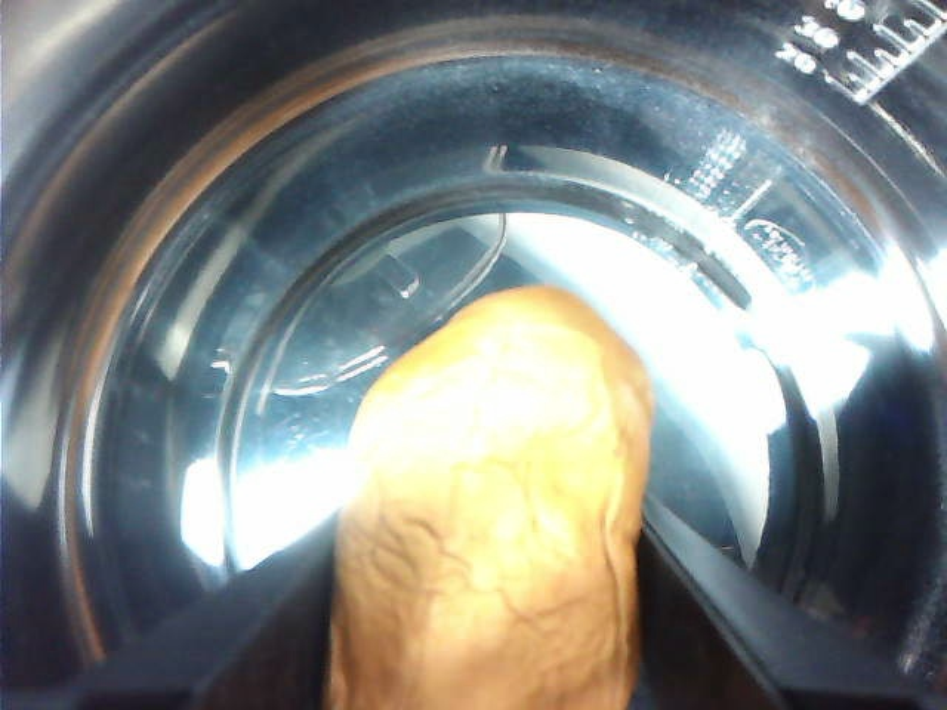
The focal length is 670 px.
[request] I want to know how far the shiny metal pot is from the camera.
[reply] 15.2 centimeters
